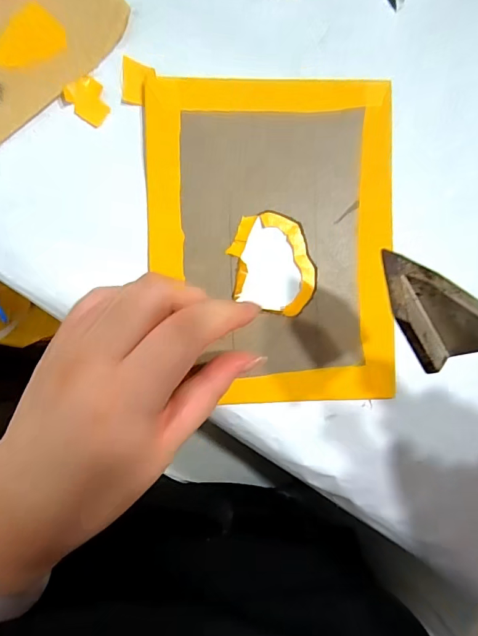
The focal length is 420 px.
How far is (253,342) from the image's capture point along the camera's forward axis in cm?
26.0

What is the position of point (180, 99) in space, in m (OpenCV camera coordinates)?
(-0.035, -0.129, 0.250)

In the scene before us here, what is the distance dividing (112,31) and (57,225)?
0.119 meters

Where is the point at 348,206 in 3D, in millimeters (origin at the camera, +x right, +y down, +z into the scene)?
(67, -68, 260)

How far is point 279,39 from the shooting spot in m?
0.253

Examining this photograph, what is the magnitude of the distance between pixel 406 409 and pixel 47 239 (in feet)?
0.806

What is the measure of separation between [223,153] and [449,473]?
0.245 m

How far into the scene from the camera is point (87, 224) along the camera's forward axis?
0.255m

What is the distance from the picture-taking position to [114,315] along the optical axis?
0.188m

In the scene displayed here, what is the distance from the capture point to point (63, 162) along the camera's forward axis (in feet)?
0.826

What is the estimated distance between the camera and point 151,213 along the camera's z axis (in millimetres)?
254

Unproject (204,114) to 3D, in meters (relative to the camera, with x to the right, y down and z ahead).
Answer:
(-0.021, -0.121, 0.251)

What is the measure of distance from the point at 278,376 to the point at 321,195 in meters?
0.114

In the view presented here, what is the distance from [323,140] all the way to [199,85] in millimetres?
80

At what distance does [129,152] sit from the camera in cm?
25.4

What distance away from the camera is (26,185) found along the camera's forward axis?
0.821 ft

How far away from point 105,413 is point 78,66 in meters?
0.208

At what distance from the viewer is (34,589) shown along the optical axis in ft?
0.676
